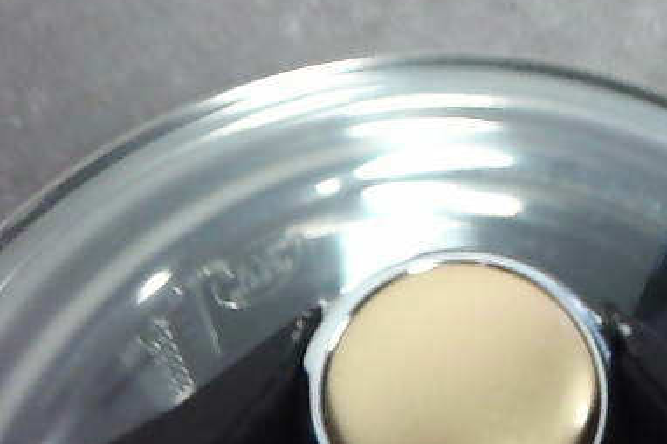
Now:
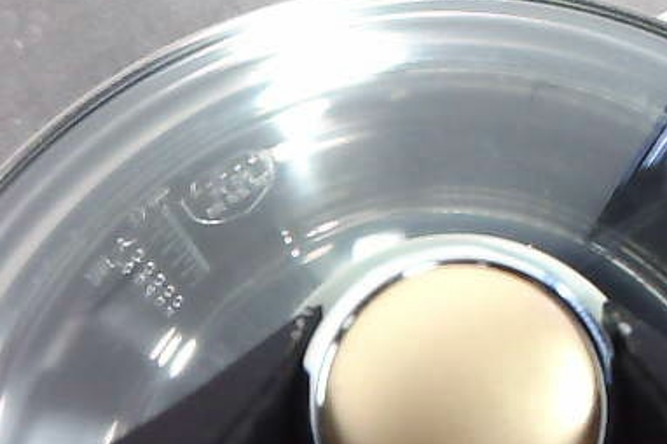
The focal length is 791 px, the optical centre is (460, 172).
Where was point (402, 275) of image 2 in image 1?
moved
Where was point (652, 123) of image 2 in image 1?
[662, 224]
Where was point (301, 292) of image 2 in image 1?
hidden
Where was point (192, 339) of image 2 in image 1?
hidden
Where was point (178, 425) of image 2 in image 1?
on the gripper
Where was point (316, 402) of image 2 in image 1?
moved
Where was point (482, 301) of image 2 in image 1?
moved
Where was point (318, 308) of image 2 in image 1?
on the gripper
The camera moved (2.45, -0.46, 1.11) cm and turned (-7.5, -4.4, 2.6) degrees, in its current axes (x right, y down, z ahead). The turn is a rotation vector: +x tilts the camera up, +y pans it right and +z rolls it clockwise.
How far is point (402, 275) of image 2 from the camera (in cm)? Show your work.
Match in image 1: it moved, so can't triangulate
Depth by eye ≈ 11.6 cm
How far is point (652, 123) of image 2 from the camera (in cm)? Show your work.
Match in image 1: (662, 224)
Lens distortion: small
With the camera's turn undone = (662, 224) rotated by (7.5, 4.4, -2.6) degrees = (728, 109)
Shift in x = 728 − 652 = 76 px
Pixels from centre = 728 − 460 = 268 px
Depth = (focal length × move right − pixels from centre × move ahead) / shift = (791 × 2.45 − 268 × 1.11) / 76 = (1937.95 − 297.48) / 76 = 1640.47 / 76 = 21.6 cm
